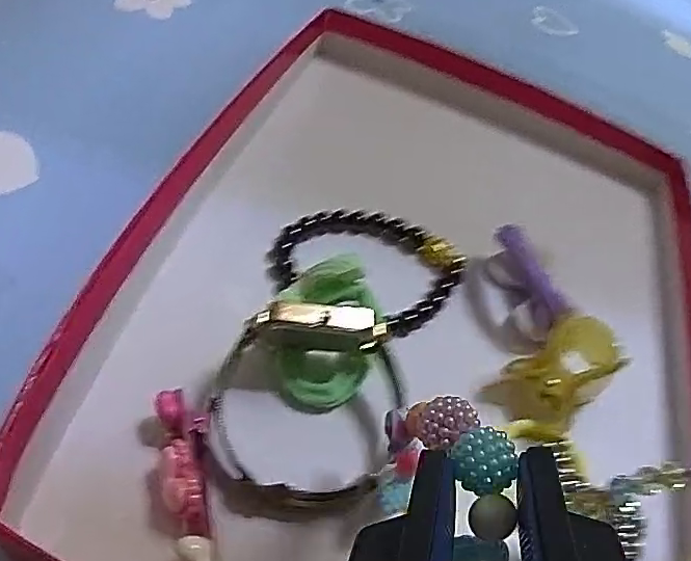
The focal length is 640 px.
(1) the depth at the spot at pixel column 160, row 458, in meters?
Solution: About 0.178 meters
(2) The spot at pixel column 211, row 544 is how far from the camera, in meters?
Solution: About 0.152 meters
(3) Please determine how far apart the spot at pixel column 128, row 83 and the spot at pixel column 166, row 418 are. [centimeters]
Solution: About 17.7 centimeters
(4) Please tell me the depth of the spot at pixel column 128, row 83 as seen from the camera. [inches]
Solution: About 11.1 inches
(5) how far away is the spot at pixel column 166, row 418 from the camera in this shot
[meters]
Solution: About 0.174 meters
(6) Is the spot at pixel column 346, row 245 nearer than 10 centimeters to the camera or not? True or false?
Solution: False
